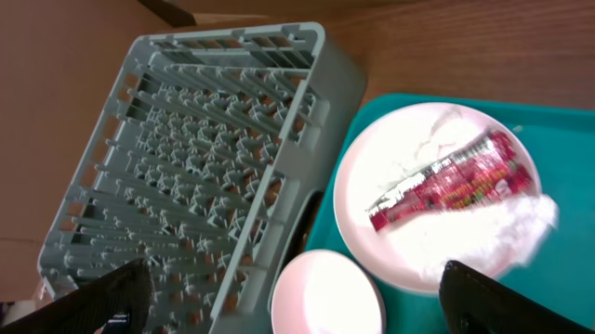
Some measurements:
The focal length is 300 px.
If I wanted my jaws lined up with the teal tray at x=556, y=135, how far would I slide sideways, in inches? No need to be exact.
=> Right by 9in
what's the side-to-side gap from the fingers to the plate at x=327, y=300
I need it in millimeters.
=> Right by 34mm
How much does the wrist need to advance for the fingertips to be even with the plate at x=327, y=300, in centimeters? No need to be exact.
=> 16cm
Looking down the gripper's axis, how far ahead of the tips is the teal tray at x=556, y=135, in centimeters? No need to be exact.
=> 18cm
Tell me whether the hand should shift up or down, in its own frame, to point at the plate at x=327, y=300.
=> Down
